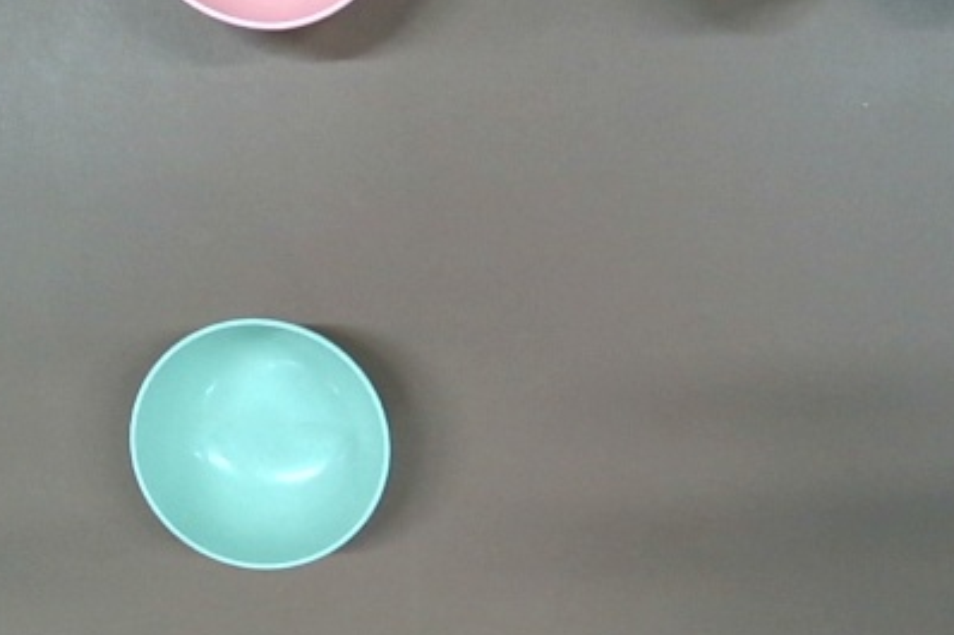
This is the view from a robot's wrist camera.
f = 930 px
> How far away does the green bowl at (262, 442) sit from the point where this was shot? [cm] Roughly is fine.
53 centimetres.
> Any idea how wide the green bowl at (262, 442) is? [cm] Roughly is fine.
14 centimetres.
